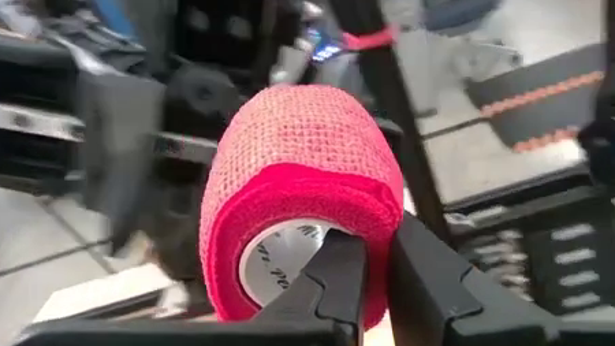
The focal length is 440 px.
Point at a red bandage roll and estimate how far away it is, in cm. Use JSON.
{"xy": [306, 177], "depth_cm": 9.4}
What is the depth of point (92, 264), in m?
2.864
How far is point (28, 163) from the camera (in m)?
0.190
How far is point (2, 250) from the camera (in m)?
3.604
